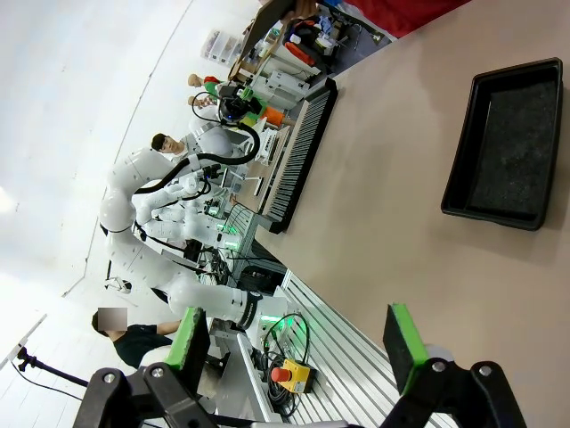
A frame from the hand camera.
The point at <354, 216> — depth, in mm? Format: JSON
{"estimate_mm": 592}
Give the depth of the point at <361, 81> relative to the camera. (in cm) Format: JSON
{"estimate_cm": 75.5}
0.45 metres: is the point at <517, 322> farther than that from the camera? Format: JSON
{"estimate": false}
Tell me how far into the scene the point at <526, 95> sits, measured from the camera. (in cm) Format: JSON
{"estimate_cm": 27.1}
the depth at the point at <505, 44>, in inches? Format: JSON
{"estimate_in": 12.7}
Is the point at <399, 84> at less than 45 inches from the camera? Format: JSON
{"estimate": true}
